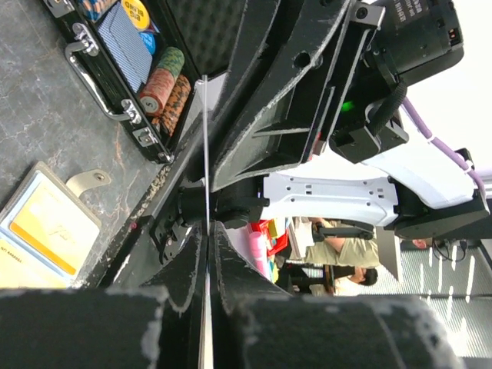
**Going by the picture, should the gold card at (52,224) be shifted left or right to make it more off-centre?
A) right
B) left**
B

**If the gold card at (52,224) were moved farther out on its current side of the gripper, which way would it go in the image, right or left?
A) left
B) right**
A

**To push the card holder at (43,186) off the nearer of the photo's left and right edges, which side of it do I poke, left or right?
A) left
B) right**
B

